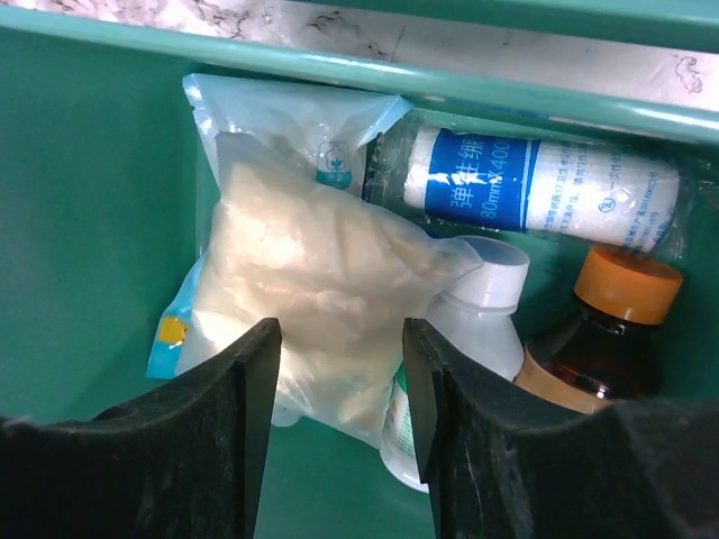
Quick sanity check: is the brown bottle closer than 0.2m to the end effector tips? Yes or no?
yes

